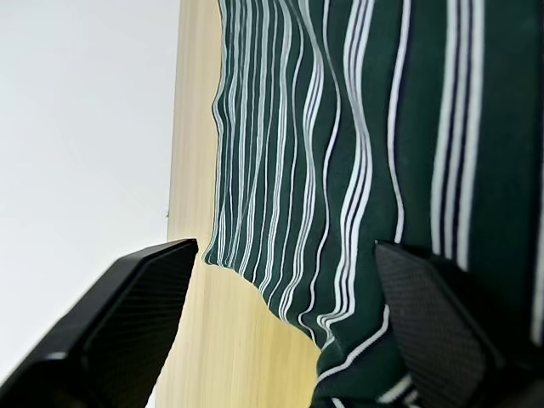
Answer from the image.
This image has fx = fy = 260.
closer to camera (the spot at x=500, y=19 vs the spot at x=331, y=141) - The spot at x=500, y=19.
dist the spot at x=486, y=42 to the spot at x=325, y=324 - 121 millimetres.
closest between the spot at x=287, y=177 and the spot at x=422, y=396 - The spot at x=422, y=396.
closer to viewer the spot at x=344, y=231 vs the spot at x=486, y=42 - The spot at x=486, y=42.
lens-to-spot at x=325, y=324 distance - 126 millimetres.
